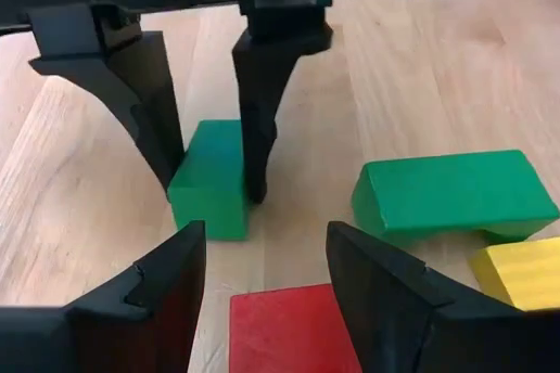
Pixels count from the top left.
<question>After going 2.1 cm forward, am I still short of the yellow block seen at (527, 270)?
A: No
B: Yes</question>
<answer>A</answer>
<question>I'm trying to aim at the green block seen at (423, 197) — tell me the sideways and up/down shift.
A: 6 cm left and 1 cm up
B: 6 cm right and 1 cm up</question>
<answer>B</answer>
<question>Is the yellow block seen at (527, 270) on the left or right of the gripper as seen in the photo?
A: left
B: right</question>
<answer>B</answer>
<question>What is the forward (approach-axis) distance from the jaw tips to the green block seen at (423, 197)?</question>
<answer>2 cm</answer>
<question>Distance and direction, both horizontal and vertical, from the gripper's aim to the smooth red block seen at (289, 333)?
A: 1 cm right and 4 cm up
B: 1 cm right and 4 cm down</question>
<answer>B</answer>
<question>So how far away from us is the smooth red block seen at (289, 333) in this picture?
A: 12 cm
B: 3 cm
C: 6 cm
D: 2 cm</question>
<answer>A</answer>
